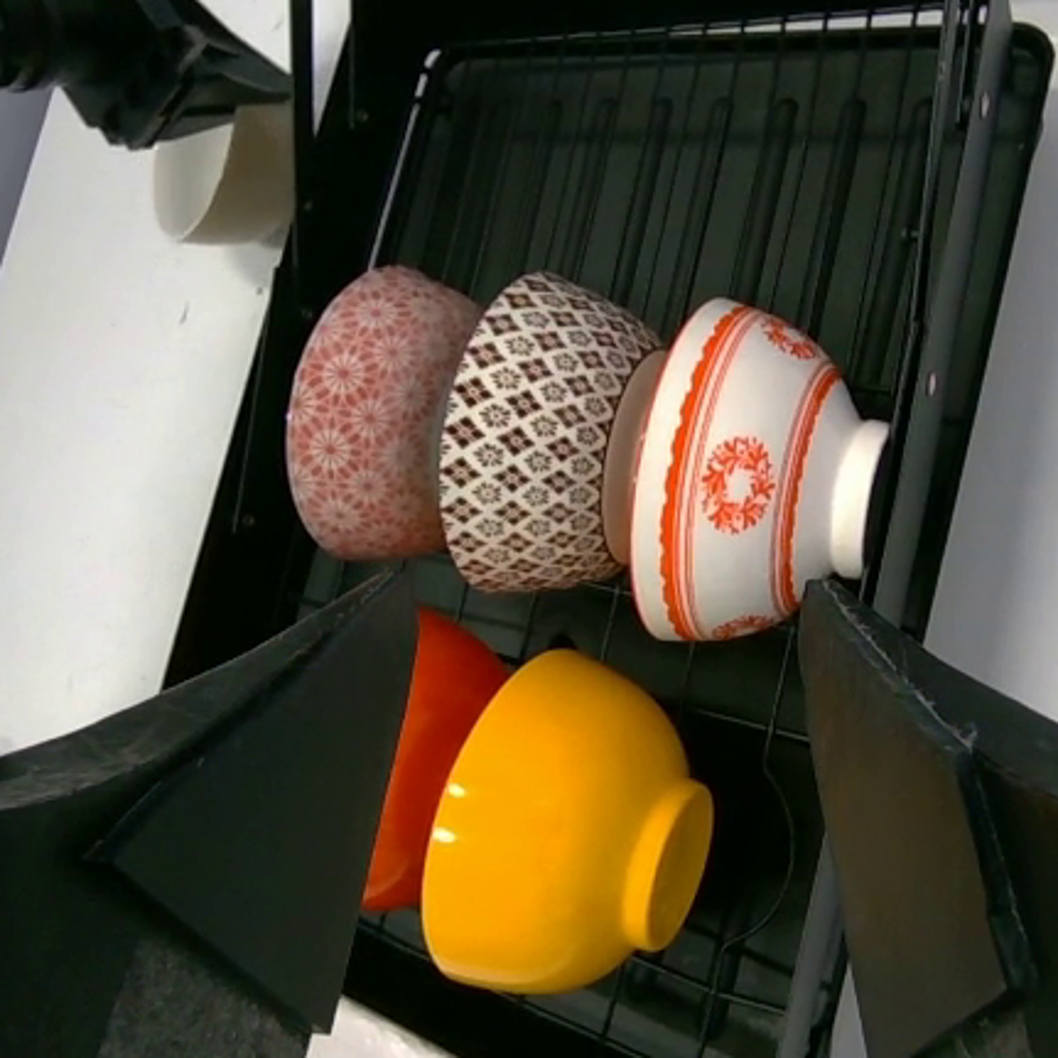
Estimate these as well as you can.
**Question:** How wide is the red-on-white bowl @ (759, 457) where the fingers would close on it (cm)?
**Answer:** 6.8 cm

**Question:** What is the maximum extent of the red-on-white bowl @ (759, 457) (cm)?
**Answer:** 9.7 cm

